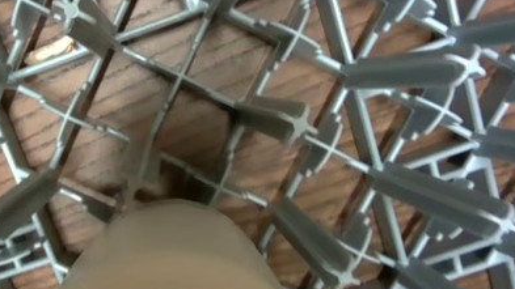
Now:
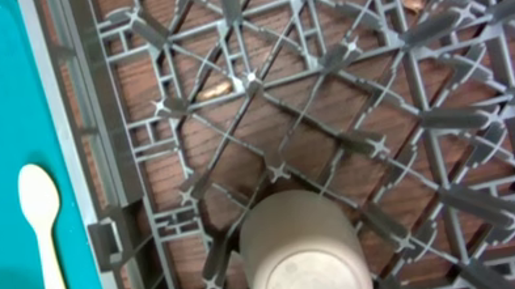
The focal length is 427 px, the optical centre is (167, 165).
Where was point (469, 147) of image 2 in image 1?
[402, 110]
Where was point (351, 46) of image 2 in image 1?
out of view
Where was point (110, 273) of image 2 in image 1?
out of view
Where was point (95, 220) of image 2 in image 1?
out of view
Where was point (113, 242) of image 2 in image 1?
out of view
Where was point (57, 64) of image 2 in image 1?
out of view
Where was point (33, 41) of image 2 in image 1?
out of view
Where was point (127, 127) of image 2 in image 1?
out of view
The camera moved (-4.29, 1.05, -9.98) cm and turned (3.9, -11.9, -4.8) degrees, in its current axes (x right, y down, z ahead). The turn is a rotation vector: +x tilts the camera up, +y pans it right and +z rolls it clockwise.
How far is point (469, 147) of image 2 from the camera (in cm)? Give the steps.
Same point in image 1: (402, 110)
Lens distortion: small
Corrected for the turn = (402, 110) rotated by (-3.9, 11.9, 4.8) degrees = (536, 160)
Parallax in x = 536 - 469 = 67 px
Pixels from centre = 536 - 167 = 369 px
Depth = (focal length * move right - pixels from centre * move ahead) / parallax = (427 * (-4.29) - 369 * (-9.98)) / 67 = (-1831.83 - (-3682.62)) / 67 = 1850.79 / 67 = 27.6 cm
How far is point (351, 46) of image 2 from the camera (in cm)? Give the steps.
Same point in image 1: out of view, so can't triangulate
Depth by eye ~ 21.2 cm
